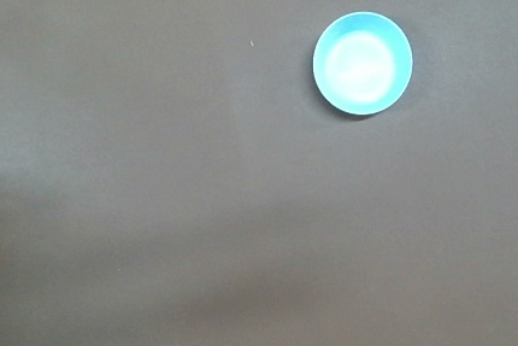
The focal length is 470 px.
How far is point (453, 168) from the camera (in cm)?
61.8
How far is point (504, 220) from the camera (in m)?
0.63
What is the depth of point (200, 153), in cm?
61.9
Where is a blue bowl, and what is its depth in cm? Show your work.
Position in the image: (363, 54)
Opposite edges: (362, 12), (362, 115)
Apparent size = 115 - 12 = 103 px
Actual size ~ 12.3 cm
Depth = focal length * actual size / apparent size = 470 * 12.3 / 103 = 56.1 cm
